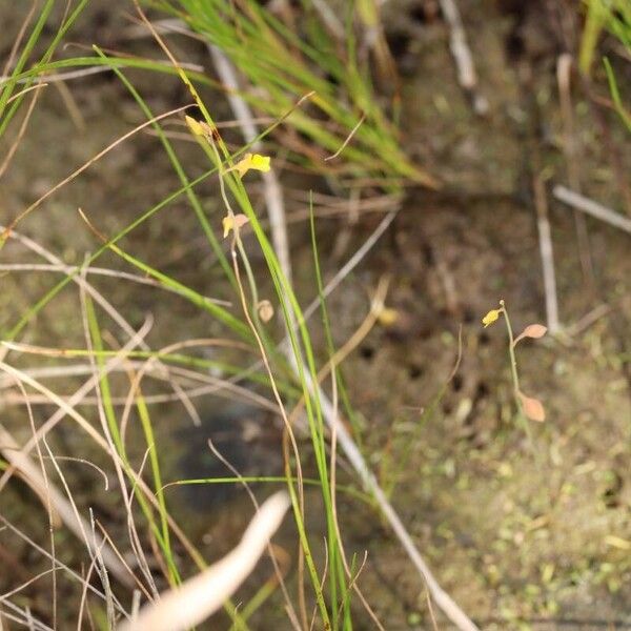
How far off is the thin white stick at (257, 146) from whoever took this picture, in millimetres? Approx. 280 millimetres
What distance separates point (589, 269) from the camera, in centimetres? Approx. 26.5 centimetres
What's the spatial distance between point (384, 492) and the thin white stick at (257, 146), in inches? Approx. 3.1 inches
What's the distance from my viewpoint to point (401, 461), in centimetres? Approx. 25.6 centimetres
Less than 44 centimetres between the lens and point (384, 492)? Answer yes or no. Yes
